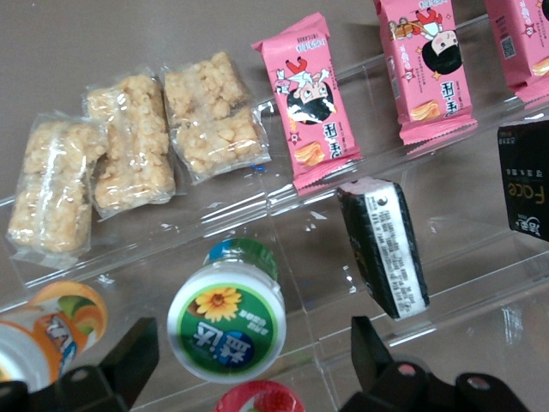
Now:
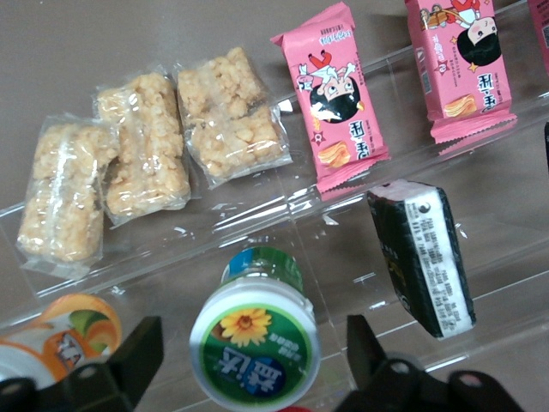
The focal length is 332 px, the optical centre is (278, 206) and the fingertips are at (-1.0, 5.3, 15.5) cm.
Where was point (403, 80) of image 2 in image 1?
[377, 85]
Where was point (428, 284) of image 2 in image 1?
[386, 270]
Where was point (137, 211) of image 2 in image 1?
[124, 205]
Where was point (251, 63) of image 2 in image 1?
[234, 68]
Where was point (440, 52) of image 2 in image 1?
[407, 61]
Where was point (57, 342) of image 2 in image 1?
[47, 323]
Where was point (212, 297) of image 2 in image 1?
[189, 278]
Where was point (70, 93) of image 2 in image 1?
[61, 92]
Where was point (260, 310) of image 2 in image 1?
[231, 289]
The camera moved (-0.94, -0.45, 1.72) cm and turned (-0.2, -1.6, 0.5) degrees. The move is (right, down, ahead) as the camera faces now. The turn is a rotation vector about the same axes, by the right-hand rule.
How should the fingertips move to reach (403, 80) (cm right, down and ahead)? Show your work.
Match in image 1: (377, 85)
Lens distortion: small
With the camera's turn undone = (377, 85) rotated by (0.2, 1.6, -0.5) degrees = (386, 82)
Disparity in x = 386 - 403 = -17 px
Pixels from centre = 386 - 278 = 108 px
Depth = (focal length * move right - pixels from centre * move ahead) / disparity = (332 * (-0.94) - 108 * 1.72) / (-17) = (-312.08 - 185.76) / (-17) = -497.84 / (-17) = 29.3 cm
Right of the camera ~ 11.2 cm
Down from the camera ~ -11.3 cm
From the fingertips = (right, down, depth) - fingertips = (11.2, -11.3, 29.3) - (-1.0, 5.3, 15.5) = (12.2, -16.6, 13.8) cm
Is that point where the fingertips would close? no
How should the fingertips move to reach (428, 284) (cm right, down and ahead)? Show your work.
Match in image 1: (386, 270)
Lens distortion: small
With the camera's turn undone = (386, 270) rotated by (0.2, 1.6, -0.5) degrees = (397, 268)
Disparity in x = 397 - 428 = -31 px
Pixels from centre = 397 - 278 = 119 px
Depth = (focal length * move right - pixels from centre * move ahead) / disparity = (332 * (-0.94) - 119 * 1.72) / (-31) = (-312.08 - 204.68) / (-31) = -516.76 / (-31) = 16.7 cm
Right of the camera = (x - centre x) * depth / focal length = (428 - 278) * 16.7 / 332 = 7.5 cm
Down from the camera = (y - centre y) * depth / focal length = (284 - 206) * 16.7 / 332 = 3.9 cm
From the fingertips = (right, down, depth) - fingertips = (7.5, 3.9, 16.7) - (-1.0, 5.3, 15.5) = (8.5, -1.4, 1.2) cm
Is that point where the fingertips would close? no
